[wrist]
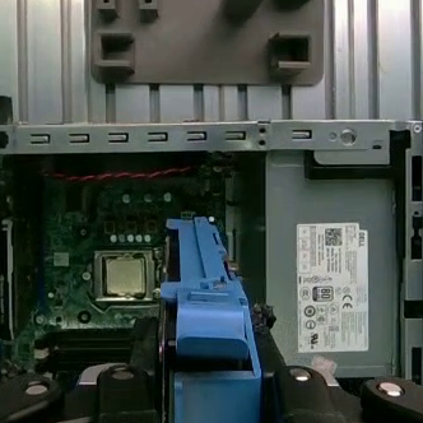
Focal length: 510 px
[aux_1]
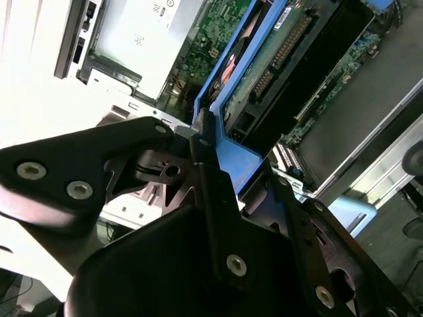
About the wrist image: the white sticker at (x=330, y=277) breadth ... 4.2 cm
